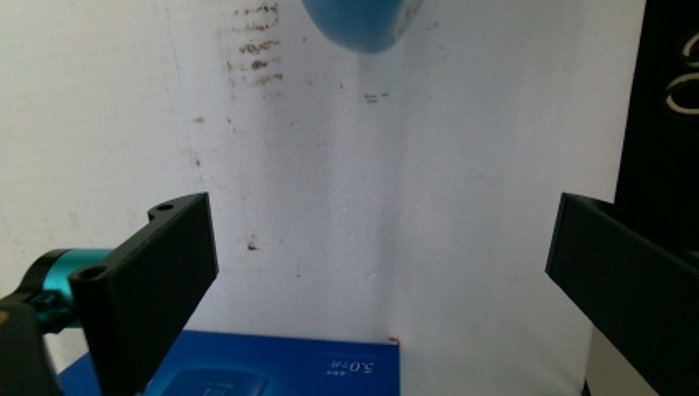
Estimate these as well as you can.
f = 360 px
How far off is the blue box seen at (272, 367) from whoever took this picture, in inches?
10.2 in
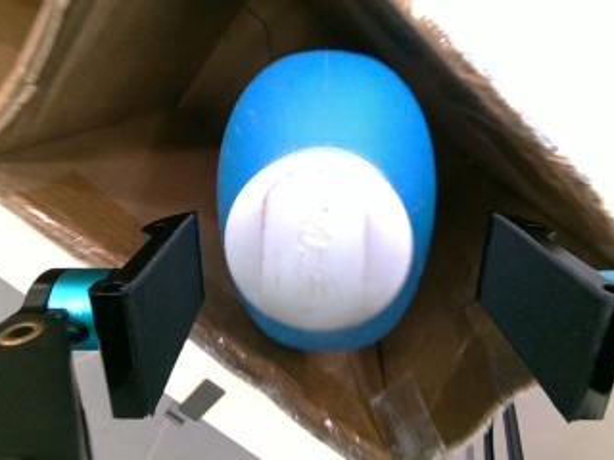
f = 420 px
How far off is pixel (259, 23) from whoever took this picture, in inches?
9.0 in
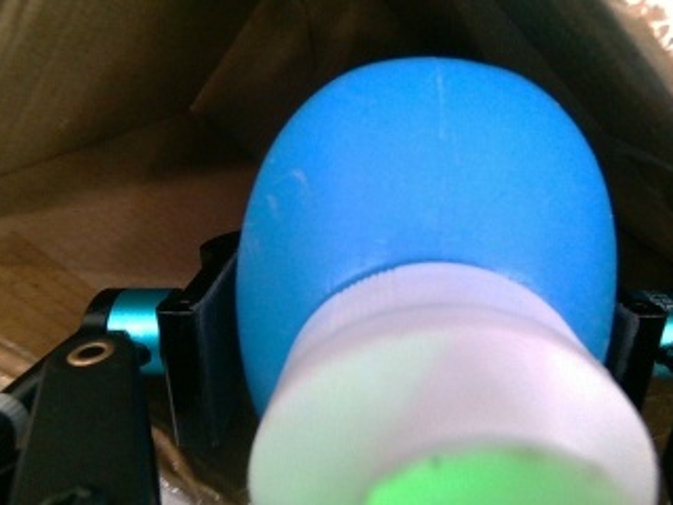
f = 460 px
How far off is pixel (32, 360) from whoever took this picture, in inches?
2.6 in
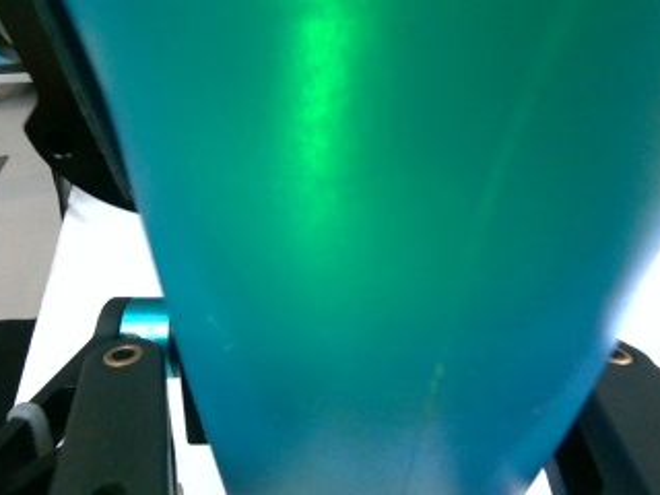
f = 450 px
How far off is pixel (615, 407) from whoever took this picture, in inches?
2.8 in
